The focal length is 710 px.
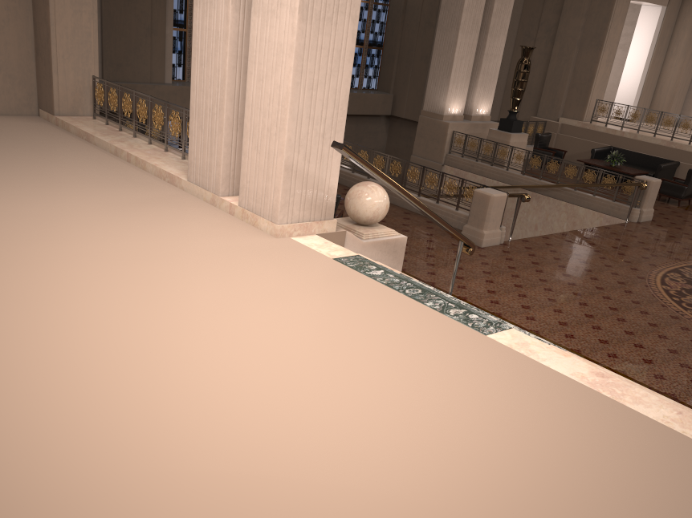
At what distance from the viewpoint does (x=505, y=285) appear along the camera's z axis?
952cm

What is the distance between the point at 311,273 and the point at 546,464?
9.54ft

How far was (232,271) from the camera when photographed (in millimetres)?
5838

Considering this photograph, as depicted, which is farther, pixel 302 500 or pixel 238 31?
pixel 238 31

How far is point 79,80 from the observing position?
1094 centimetres

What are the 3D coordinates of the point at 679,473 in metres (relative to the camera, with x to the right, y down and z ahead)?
(1.80, 1.16, 3.76)

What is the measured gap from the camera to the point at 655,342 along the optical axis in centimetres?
823

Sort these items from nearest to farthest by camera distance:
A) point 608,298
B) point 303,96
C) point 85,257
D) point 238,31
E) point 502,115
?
point 85,257 → point 303,96 → point 238,31 → point 608,298 → point 502,115

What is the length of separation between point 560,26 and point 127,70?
1161 cm

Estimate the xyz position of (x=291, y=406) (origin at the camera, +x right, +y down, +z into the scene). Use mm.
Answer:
(-308, 822, 3892)

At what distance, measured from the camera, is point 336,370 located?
14.4 ft

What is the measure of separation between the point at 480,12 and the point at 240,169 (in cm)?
1140

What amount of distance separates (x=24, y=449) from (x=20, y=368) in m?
0.83

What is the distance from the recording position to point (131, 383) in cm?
389

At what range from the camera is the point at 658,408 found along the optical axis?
14.7 ft

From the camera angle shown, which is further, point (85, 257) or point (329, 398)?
point (85, 257)

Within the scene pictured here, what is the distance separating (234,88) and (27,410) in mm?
4551

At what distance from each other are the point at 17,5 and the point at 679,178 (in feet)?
45.7

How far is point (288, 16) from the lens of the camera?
20.9 feet

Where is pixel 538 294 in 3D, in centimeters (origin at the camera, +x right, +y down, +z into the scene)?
(250, 47, 932)

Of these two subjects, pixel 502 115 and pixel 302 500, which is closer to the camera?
pixel 302 500

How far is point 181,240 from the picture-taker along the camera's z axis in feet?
21.1

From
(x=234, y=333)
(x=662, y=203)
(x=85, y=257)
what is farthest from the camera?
(x=662, y=203)
